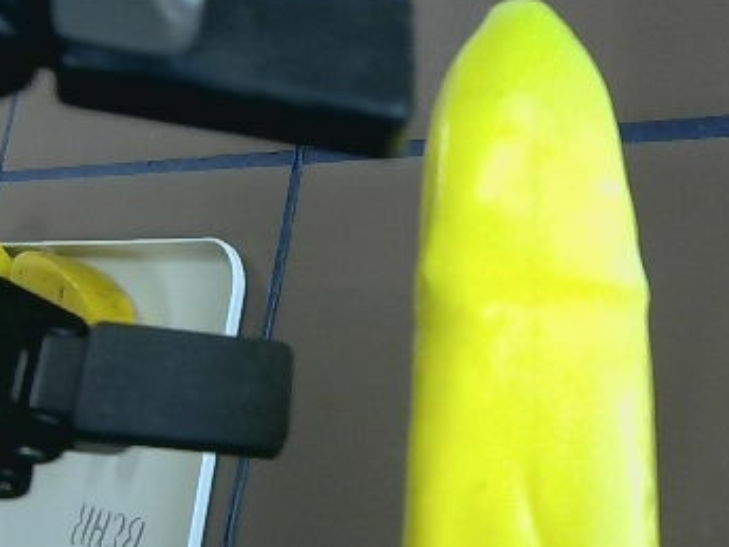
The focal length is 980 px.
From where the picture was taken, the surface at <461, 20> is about five hundred thirty-five millimetres away.
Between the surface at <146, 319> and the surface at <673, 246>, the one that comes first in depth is the surface at <673, 246>.
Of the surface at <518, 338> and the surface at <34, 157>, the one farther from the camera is the surface at <34, 157>.
